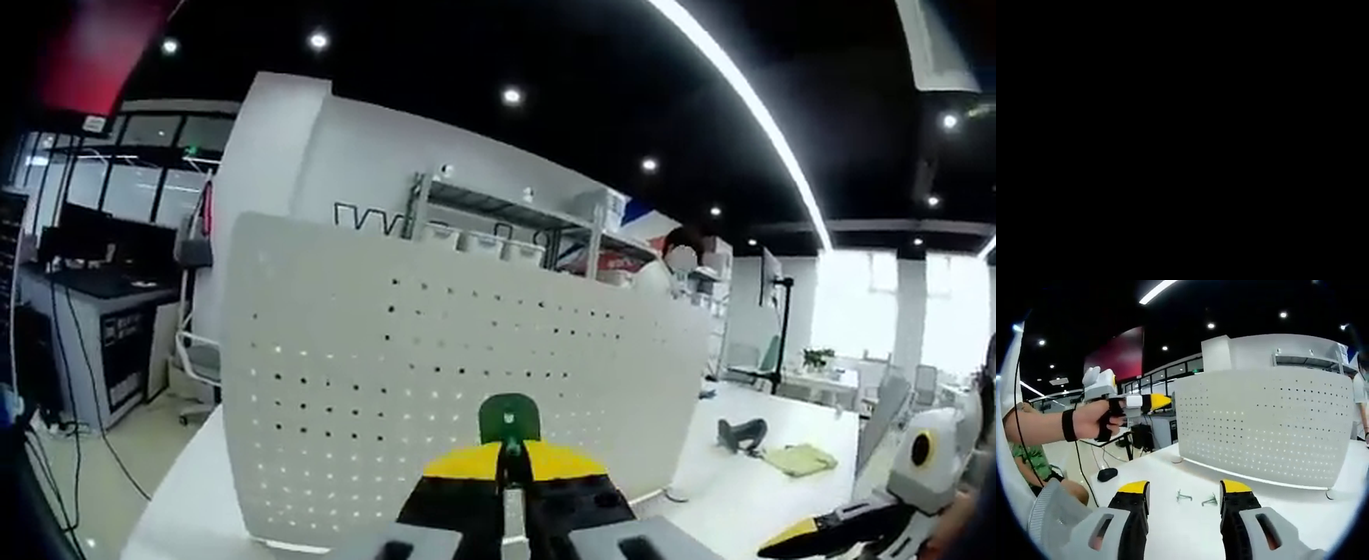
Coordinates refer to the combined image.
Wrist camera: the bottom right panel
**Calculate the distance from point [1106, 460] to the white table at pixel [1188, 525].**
~2495 mm.

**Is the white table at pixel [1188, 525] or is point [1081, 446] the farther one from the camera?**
Point [1081, 446].

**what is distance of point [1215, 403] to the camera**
~416 mm.

